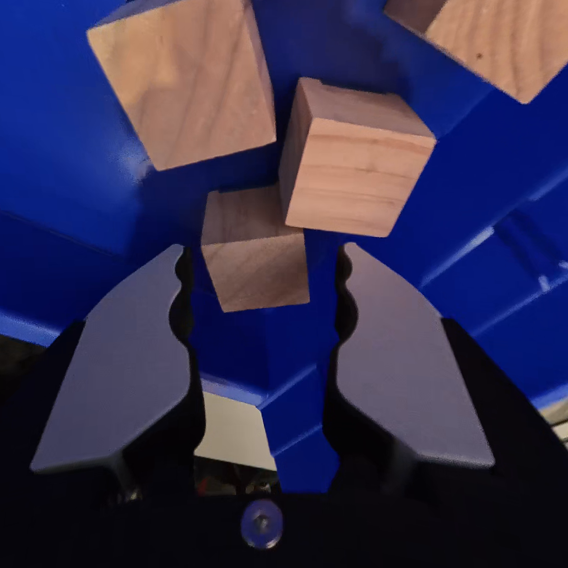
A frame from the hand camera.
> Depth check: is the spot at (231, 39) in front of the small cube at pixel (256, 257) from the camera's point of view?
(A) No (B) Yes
B
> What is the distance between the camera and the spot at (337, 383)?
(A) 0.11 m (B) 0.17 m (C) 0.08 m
C
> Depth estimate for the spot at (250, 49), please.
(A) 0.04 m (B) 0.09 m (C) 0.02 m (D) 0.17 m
B
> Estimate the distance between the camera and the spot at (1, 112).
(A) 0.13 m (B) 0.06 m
A
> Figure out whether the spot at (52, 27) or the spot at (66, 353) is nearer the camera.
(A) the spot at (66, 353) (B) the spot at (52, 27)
A
